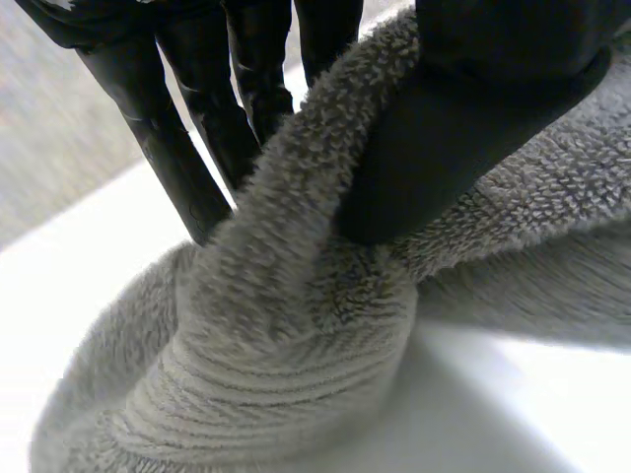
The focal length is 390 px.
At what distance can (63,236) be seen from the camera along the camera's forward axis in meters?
0.534

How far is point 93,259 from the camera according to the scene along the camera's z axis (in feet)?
1.538

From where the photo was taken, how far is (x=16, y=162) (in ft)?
1.830

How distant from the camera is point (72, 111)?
570mm

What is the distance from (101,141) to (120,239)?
0.700ft

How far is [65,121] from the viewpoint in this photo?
57.0 cm

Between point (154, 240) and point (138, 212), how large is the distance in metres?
0.082

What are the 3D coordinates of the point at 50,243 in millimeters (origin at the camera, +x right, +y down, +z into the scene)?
(-368, 6, 532)

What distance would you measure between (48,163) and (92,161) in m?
0.058

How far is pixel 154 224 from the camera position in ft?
1.595

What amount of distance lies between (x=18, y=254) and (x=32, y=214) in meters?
0.078

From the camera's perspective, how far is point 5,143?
0.546 metres

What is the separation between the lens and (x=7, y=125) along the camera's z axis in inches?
21.27

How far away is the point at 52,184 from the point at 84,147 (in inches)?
2.94

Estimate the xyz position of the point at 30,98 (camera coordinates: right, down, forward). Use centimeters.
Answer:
(-40.5, -20.1, 54.2)

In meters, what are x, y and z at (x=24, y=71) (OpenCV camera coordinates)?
(-0.403, -0.233, 0.530)

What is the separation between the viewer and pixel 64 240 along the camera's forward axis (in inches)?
20.66
